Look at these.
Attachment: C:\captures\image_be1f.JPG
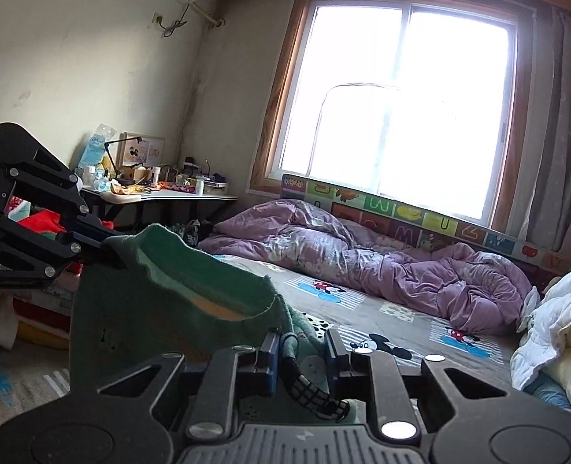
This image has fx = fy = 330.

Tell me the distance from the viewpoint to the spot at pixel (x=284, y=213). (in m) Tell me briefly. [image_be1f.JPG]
Close to 1.78 meters.
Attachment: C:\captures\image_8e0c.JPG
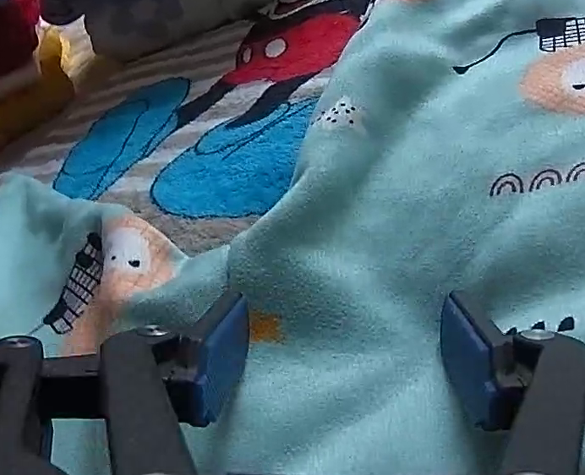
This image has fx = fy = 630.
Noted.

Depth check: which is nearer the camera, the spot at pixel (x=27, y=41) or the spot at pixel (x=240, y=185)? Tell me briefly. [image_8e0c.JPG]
The spot at pixel (x=240, y=185), it seems.
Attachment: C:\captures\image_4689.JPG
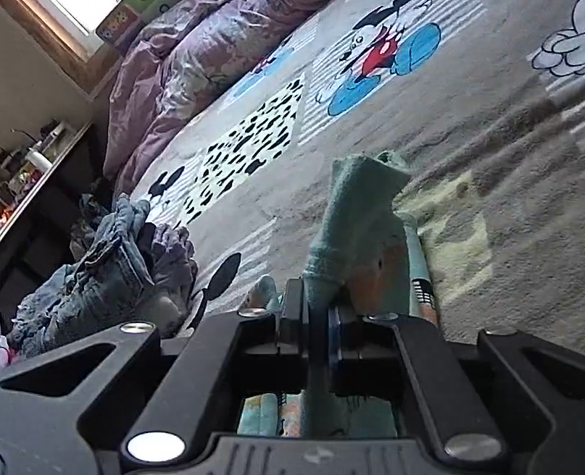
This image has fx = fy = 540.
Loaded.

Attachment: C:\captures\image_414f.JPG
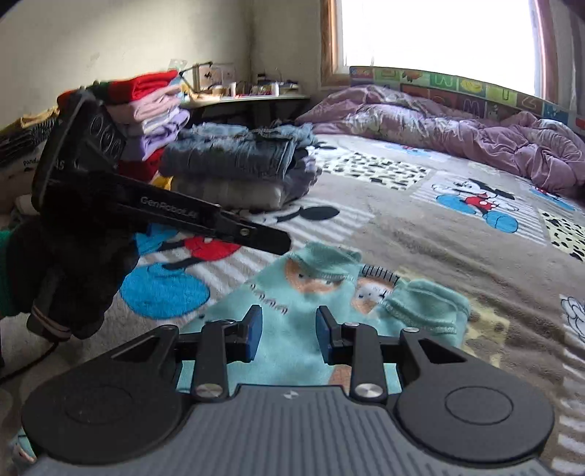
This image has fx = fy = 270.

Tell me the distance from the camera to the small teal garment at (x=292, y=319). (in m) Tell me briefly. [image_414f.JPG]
Roughly 0.18 meters.
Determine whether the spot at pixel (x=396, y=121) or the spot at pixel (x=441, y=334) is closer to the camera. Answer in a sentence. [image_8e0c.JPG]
Pretty sure it's the spot at pixel (x=441, y=334).
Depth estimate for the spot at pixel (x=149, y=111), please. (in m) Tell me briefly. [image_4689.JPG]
About 1.62 meters from the camera.
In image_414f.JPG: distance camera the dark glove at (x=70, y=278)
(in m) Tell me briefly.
Looks like 0.13 meters.
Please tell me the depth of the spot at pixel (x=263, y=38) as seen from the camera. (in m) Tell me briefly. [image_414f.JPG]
1.76 meters, roughly.
